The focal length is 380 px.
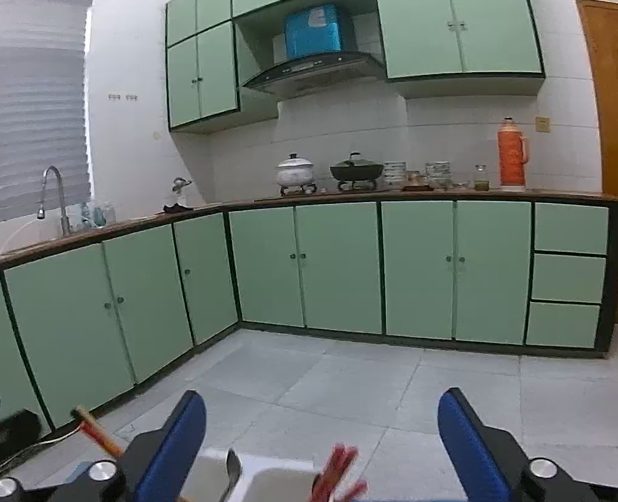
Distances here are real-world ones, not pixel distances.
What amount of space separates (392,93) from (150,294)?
1813mm

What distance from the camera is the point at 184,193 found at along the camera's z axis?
259.4 centimetres

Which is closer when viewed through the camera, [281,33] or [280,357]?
[280,357]

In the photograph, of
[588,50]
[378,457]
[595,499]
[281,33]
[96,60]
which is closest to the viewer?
[595,499]

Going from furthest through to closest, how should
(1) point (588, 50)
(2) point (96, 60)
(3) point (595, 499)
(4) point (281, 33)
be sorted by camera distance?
1. (4) point (281, 33)
2. (2) point (96, 60)
3. (1) point (588, 50)
4. (3) point (595, 499)

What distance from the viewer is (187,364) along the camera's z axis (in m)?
1.90

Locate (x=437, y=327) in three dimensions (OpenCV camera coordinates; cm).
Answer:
(64.3, 37.8, 178.7)

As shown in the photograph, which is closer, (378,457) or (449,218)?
(378,457)

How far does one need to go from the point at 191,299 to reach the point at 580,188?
2316mm

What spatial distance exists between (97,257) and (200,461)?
140.4 cm

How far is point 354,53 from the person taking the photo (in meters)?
1.77

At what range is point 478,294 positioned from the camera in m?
1.65

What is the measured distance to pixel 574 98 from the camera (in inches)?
65.46

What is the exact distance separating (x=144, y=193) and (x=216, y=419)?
157.8 cm

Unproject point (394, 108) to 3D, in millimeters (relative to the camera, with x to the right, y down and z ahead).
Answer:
(519, -899, 2195)

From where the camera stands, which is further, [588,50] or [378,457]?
[588,50]

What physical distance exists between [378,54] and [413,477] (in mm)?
2294

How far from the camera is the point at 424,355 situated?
5.775 ft

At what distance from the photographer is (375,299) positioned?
6.294 feet

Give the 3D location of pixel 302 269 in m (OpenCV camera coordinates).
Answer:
(-0.037, 0.103, 2.085)

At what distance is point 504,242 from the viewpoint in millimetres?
1549

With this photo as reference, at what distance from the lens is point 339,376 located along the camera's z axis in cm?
165.0

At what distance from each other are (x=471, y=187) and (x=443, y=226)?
0.31 metres
